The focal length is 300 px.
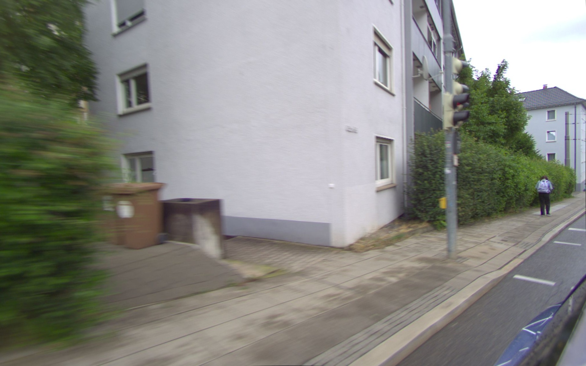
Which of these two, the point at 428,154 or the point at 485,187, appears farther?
the point at 485,187

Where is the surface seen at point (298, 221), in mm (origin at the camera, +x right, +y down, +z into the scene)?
(221, 939, 6949)

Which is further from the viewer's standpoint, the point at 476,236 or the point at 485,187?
the point at 485,187

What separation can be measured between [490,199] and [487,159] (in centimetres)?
160

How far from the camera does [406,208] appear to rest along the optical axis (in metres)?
9.63

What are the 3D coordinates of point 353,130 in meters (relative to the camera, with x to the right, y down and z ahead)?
(1.42, -1.03, 6.65)

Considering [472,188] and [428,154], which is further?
[472,188]

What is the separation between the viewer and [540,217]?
11.9 m

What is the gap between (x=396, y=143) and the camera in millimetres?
9687

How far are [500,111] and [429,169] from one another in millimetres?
10917

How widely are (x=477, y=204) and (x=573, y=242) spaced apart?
3.01m

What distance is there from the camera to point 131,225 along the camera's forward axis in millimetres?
5014

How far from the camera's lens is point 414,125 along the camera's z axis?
10474mm

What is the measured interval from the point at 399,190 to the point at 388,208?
1.36 metres

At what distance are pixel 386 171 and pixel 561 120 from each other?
52806 mm

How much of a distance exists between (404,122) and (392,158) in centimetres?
164

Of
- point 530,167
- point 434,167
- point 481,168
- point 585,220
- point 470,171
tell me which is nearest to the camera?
point 434,167

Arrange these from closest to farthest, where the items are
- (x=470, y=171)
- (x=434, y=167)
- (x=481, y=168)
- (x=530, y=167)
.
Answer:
(x=434, y=167) < (x=470, y=171) < (x=481, y=168) < (x=530, y=167)

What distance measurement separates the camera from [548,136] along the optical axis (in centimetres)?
4689

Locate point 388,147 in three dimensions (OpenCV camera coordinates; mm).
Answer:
(3171, -992, 9643)

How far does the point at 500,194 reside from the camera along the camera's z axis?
1170cm

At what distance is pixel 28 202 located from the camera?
91.2 inches

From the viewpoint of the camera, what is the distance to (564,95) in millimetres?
46408
